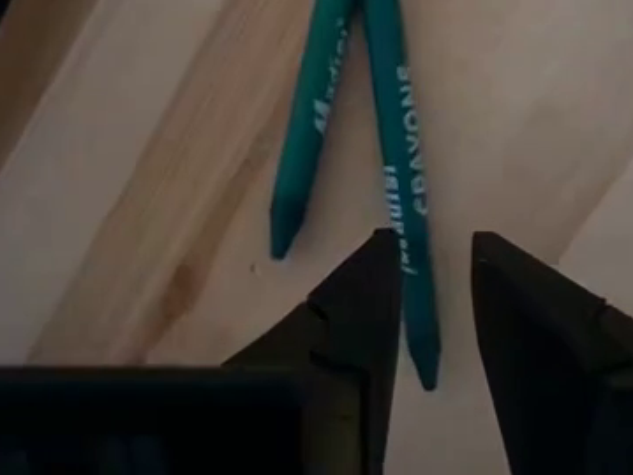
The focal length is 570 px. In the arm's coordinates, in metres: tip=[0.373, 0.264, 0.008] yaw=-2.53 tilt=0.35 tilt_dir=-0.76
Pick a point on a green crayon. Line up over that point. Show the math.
Green crayon: at (402, 170)
Where the gripper would land: (445, 251)
Offset right in the picture ≈ -0.008 m
Offset up in the picture ≈ 0.018 m
Picture right, in the arm's axes = (cos(yaw), sin(yaw)) = (cos(-2.53), sin(-2.53)) = (-0.819, -0.574)
Picture up, in the arm's axes = (-sin(yaw), cos(yaw)) = (0.574, -0.819)
Move = offset right × picture right + offset up × picture up = -0.008 × (-0.819, -0.574) + 0.018 × (0.574, -0.819) = (0.017, -0.010) m
Target = tip + move = (0.373, 0.264) + (0.017, -0.010) = (0.390, 0.254) m
Distance to move = √(0.017² + (-0.010)²) = 0.01972 m
Lined up already (within 0.02 m)? 0.01972 < 0.02, so yes
